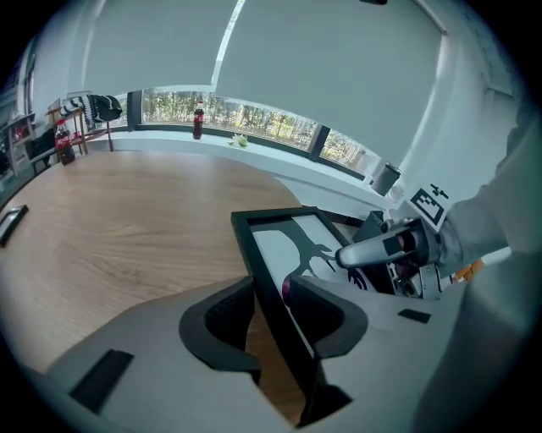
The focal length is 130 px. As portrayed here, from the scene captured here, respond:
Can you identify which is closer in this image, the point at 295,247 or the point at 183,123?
the point at 295,247

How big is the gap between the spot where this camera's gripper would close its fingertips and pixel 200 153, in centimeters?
88.4

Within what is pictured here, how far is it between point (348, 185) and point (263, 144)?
74.0cm

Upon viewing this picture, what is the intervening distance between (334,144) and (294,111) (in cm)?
50.9

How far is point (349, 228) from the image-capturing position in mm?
1209

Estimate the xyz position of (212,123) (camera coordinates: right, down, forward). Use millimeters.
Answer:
(-491, -777, 898)

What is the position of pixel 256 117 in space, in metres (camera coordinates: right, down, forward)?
(-0.112, -0.796, 0.885)

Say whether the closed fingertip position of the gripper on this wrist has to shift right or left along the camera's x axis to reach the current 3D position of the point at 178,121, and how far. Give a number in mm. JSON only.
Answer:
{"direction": "left", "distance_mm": 829}

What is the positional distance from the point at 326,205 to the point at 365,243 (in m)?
0.918

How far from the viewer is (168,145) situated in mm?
659

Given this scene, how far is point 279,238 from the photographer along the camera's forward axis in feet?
0.532

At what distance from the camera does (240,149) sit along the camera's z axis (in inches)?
28.43

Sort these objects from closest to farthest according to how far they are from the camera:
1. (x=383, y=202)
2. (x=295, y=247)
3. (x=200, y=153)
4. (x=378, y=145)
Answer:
1. (x=295, y=247)
2. (x=200, y=153)
3. (x=378, y=145)
4. (x=383, y=202)

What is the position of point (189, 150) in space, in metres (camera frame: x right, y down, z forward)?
(-0.523, -0.423, 0.698)

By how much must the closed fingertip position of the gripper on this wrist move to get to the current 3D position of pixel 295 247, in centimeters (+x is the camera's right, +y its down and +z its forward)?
(2.5, -1.2, 4.8)

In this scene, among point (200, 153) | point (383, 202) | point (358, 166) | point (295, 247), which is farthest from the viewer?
point (358, 166)

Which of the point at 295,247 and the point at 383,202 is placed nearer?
the point at 295,247

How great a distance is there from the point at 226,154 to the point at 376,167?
4.718 feet

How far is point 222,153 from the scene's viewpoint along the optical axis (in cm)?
72.6

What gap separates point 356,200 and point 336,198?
19.4 cm

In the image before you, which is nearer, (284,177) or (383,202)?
(284,177)

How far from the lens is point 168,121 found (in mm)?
828

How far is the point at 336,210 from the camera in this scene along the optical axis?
3.312 feet

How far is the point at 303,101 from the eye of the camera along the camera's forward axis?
0.686 m

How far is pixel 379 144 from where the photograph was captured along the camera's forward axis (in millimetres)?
820

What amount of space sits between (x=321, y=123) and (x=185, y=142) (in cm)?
93.6
